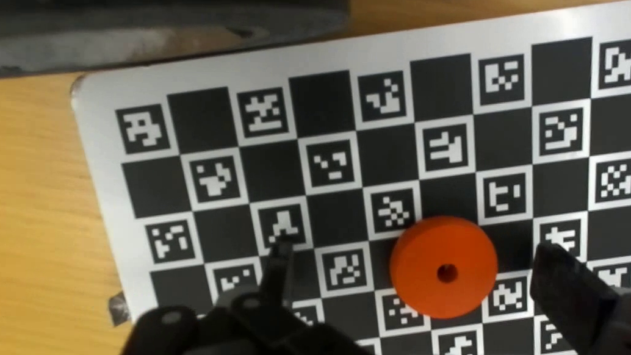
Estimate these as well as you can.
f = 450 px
How much distance lies between the checkered board seen at (328, 212) and the orange disc seen at (443, 267), point to point? A rough figure will do. Answer in a sentence. The segment joining the checkered board seen at (328, 212) and the orange disc seen at (443, 267) has a length of 5 cm.
How far off is the orange disc seen at (443, 267) from whoever took this picture? A rough figure will do. Answer in a sentence. The distance from the camera to the orange disc seen at (443, 267) is 16 cm.
Depth check: which is nearer the camera, the spot at pixel (234, 118) or the spot at pixel (38, 225)? Answer in a sentence. In this photo, of the spot at pixel (234, 118) and the spot at pixel (38, 225), the one closer to the camera is the spot at pixel (234, 118).
what depth is the checkered board seen at (328, 212) at
A rough figure will do. Answer in a sentence. The range from the camera to the checkered board seen at (328, 212) is 16 cm.
What's the depth of the spot at pixel (404, 155) in this frame? A rough figure will do. Answer in a sentence. The distance from the camera to the spot at pixel (404, 155) is 15 cm.
Please tell me the depth of the spot at pixel (390, 148) as seen from the camera. A rough figure will do. Answer in a sentence. Looking through the camera, the spot at pixel (390, 148) is about 15 cm away.
